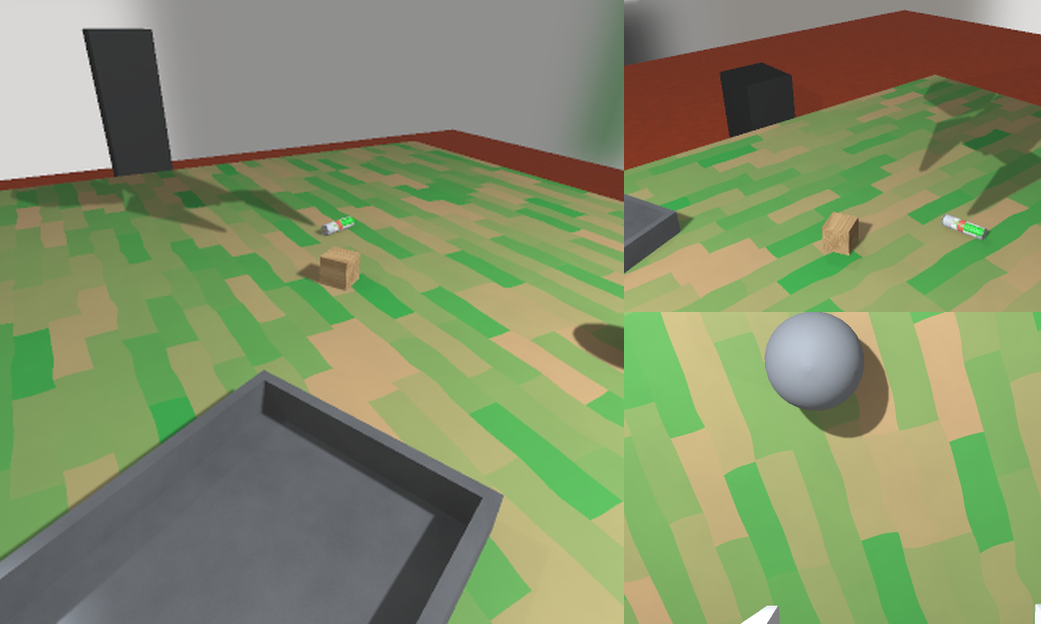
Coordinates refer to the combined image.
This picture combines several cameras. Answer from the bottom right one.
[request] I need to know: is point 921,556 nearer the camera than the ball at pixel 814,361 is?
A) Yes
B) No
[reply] B)
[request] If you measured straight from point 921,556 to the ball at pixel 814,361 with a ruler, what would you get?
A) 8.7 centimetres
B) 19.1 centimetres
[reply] B)
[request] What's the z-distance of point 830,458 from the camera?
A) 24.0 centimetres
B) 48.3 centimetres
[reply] B)
